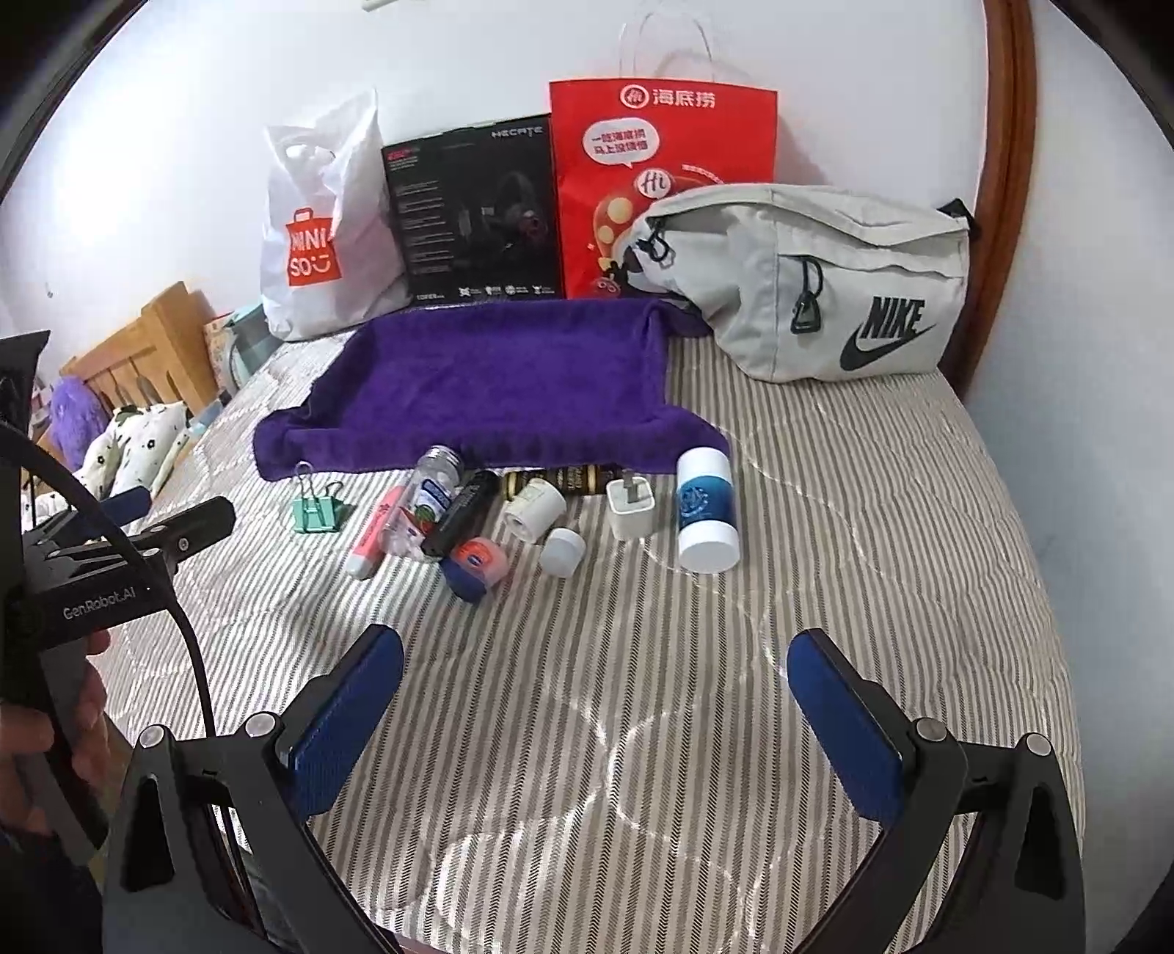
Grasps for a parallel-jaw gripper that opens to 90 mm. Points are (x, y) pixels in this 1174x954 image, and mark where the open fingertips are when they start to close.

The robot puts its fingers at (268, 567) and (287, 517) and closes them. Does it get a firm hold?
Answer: No

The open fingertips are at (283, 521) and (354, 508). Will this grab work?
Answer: Yes

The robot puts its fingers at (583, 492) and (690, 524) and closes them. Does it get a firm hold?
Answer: No

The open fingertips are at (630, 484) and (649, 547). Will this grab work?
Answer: Yes

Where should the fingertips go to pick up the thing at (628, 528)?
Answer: [[591, 522], [666, 509]]

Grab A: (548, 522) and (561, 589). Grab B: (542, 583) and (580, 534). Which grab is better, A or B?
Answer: B

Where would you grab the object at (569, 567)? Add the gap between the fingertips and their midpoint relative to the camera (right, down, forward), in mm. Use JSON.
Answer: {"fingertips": [[542, 604], [583, 518]], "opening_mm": 66, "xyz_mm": [-20, 37, 274]}

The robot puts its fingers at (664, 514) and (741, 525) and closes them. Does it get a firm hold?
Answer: Yes

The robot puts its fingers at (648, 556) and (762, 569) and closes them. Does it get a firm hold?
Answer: Yes

